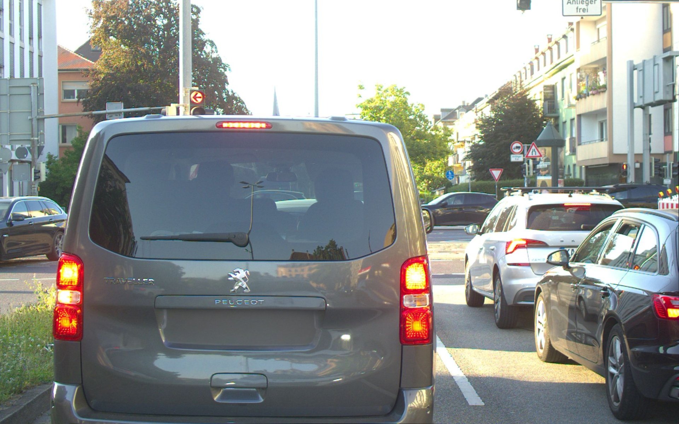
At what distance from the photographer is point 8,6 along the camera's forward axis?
244 ft

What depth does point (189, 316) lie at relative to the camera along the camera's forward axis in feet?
17.9

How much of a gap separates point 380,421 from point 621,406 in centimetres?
327

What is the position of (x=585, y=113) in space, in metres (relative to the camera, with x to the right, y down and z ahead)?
(16.04, -6.02, 78.38)

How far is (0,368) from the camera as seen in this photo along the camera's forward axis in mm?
9306

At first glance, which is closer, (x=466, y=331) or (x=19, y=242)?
(x=466, y=331)

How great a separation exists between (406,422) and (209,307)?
3.37ft

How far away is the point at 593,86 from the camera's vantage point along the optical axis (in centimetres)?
7326

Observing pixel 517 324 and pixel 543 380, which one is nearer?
pixel 543 380

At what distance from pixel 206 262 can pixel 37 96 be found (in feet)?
171

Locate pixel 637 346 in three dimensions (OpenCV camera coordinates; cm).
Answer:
(194, 89, 784)

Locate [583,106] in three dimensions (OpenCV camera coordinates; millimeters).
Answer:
(15411, -6293, 75723)

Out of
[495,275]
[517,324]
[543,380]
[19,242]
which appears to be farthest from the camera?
[19,242]

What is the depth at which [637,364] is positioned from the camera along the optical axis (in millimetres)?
8013

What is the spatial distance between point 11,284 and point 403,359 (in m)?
16.0

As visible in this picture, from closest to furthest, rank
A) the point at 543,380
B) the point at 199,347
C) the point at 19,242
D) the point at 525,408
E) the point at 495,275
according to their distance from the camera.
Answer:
the point at 199,347 → the point at 525,408 → the point at 543,380 → the point at 495,275 → the point at 19,242

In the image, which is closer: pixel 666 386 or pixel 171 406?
pixel 171 406

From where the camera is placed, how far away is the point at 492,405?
8.98 metres

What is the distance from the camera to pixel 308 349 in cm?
551

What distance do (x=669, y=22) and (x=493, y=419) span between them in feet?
203

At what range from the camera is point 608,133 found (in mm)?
73181

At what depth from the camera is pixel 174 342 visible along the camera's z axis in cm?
551

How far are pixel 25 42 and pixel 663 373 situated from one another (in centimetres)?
7492
